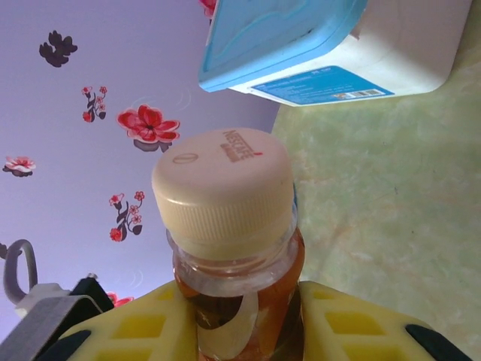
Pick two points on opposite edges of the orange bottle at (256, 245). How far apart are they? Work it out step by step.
Actual size ≈ 3.5 cm
Endpoints: (174, 259), (301, 238)
Apparent size = sqrt((301 - 174)^2 + (259 - 238)^2) = 129 px
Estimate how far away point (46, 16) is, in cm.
46.5
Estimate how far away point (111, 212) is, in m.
0.586
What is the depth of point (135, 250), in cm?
62.6
